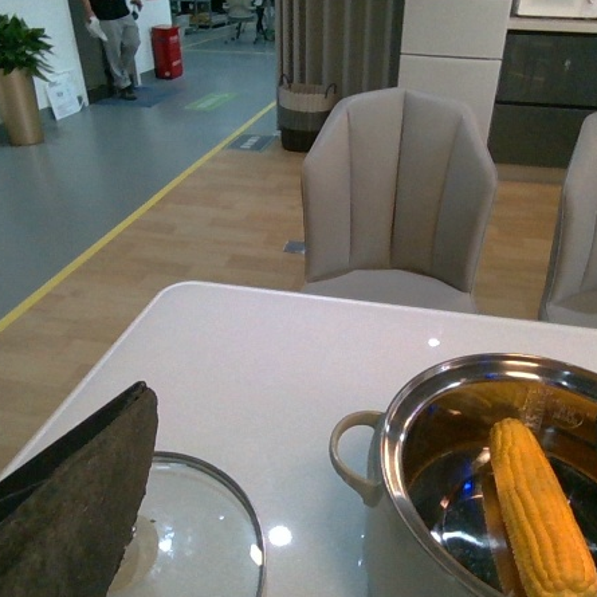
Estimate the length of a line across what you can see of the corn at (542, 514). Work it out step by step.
Actual size ≈ 4.9 cm
Edges: (505, 527), (570, 505)
Apparent size = sqrt((570 - 505)^2 + (527 - 505)^2) = 69 px
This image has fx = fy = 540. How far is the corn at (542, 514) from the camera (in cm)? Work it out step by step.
Depth = focal length * actual size / apparent size = 540 * 4.9 / 69 = 38.3 cm
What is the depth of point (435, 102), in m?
1.332
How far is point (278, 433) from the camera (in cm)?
58.3
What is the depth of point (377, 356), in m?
0.702
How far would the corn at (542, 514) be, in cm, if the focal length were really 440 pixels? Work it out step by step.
Depth = focal length * actual size / apparent size = 440 * 4.9 / 69 = 31.2 cm
